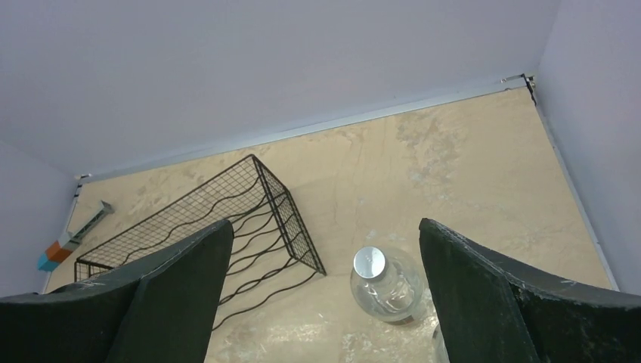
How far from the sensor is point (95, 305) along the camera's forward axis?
62 millimetres

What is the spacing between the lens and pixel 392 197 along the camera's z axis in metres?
0.604

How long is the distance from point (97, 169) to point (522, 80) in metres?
1.066

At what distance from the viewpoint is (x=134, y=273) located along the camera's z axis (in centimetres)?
8.4

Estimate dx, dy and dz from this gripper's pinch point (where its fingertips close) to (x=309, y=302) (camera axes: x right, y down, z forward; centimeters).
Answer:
(-2.8, 17.4, 41.8)

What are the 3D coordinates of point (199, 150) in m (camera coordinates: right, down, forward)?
(-0.316, -0.089, 0.814)

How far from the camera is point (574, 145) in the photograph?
1.738 feet

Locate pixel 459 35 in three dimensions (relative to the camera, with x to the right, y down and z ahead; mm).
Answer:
(228, -258, 560)

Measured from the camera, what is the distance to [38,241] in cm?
82.6

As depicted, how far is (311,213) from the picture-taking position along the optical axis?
640 mm

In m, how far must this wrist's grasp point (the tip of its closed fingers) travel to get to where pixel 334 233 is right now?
0.464

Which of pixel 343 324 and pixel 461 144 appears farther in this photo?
pixel 461 144

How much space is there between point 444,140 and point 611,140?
24.6 centimetres

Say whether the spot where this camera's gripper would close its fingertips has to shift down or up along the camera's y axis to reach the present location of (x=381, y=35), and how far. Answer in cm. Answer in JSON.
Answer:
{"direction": "up", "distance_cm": 28.2}

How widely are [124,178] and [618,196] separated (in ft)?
3.334

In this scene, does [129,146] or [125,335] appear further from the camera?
[129,146]

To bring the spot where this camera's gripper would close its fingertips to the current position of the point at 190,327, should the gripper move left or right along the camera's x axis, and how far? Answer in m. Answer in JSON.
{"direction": "left", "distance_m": 0.042}

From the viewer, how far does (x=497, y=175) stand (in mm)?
563

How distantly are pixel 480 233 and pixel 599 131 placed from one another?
21.9cm

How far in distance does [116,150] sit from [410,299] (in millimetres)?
801

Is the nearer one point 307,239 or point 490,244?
point 490,244

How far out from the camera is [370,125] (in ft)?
2.260

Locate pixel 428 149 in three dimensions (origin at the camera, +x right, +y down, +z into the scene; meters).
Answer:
(0.195, -0.070, 0.625)

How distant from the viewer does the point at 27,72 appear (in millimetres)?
608

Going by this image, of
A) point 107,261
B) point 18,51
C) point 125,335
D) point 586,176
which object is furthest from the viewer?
point 107,261

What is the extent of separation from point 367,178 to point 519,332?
568 mm

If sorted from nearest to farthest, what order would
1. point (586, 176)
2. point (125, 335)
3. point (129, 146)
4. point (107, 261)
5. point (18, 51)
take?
point (125, 335) → point (586, 176) → point (18, 51) → point (107, 261) → point (129, 146)
